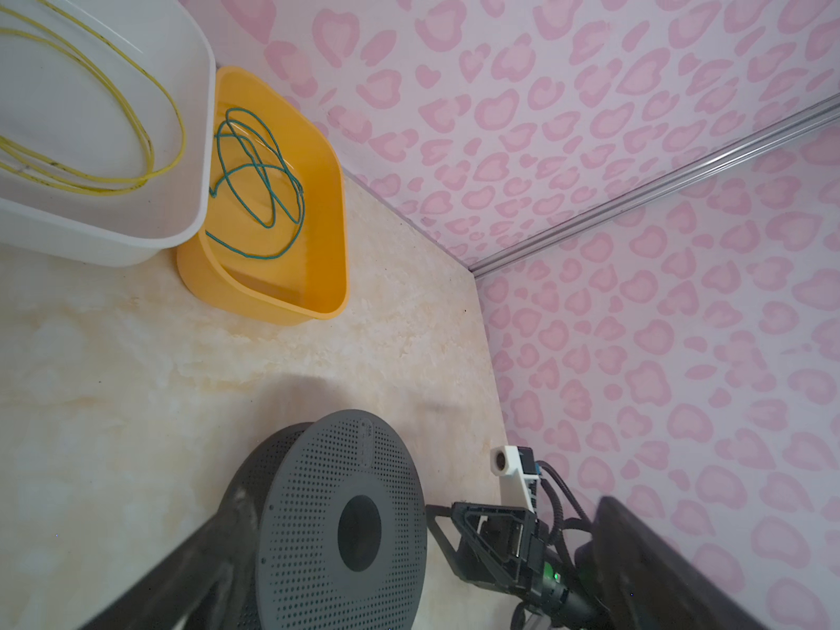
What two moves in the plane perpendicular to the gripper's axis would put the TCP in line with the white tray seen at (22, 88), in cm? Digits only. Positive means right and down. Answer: [-28.8, -11.1]
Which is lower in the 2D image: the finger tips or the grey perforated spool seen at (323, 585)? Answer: the grey perforated spool seen at (323, 585)
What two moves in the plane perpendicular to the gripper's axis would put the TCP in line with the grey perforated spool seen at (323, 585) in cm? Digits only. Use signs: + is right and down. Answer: [-7.1, +20.4]
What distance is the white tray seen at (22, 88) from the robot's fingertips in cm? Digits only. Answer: 39.3
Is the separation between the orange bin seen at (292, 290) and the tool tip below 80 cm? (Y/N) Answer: Y
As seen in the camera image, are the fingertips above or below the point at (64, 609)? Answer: above
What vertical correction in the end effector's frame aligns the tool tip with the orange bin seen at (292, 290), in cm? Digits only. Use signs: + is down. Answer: +7.2
